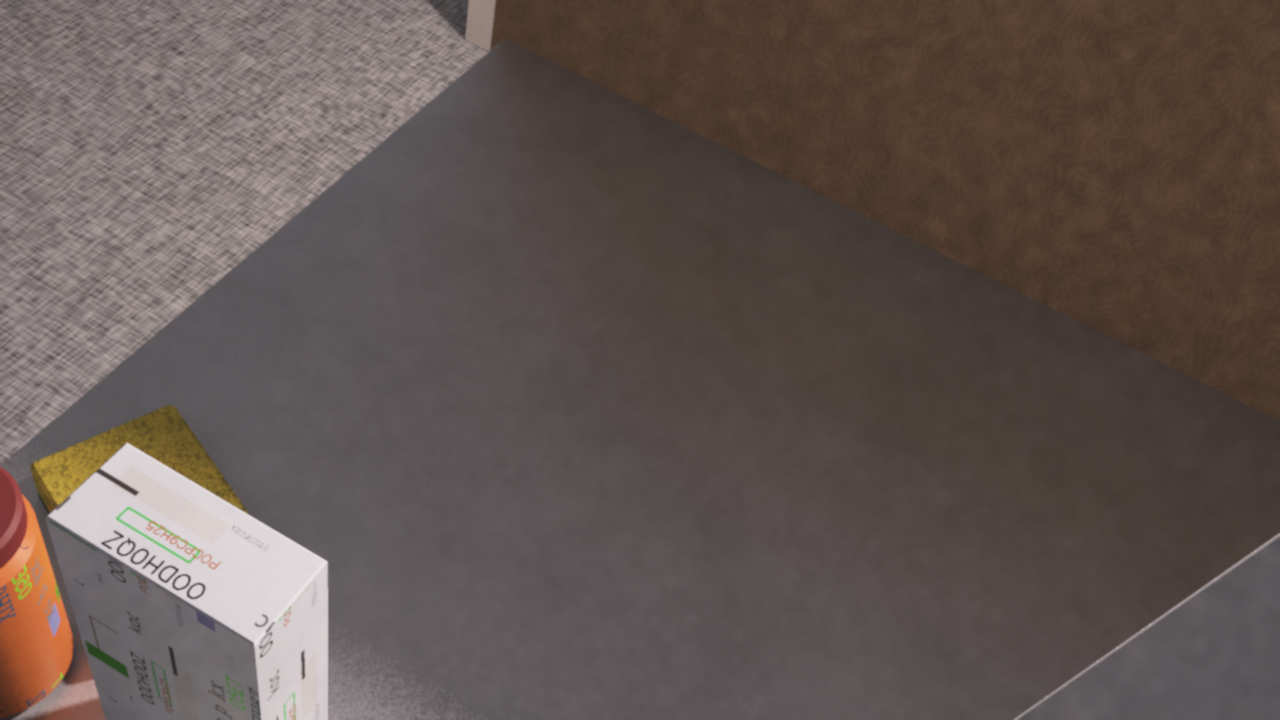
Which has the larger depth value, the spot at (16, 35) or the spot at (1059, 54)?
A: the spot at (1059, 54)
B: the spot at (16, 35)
B
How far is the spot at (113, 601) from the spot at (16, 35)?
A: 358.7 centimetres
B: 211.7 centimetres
B
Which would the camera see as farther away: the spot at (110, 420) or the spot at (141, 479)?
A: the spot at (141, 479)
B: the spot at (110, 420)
B
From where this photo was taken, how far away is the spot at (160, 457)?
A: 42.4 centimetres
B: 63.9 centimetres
B
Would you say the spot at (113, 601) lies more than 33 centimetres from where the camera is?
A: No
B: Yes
B
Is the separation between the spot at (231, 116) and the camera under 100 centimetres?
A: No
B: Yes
A
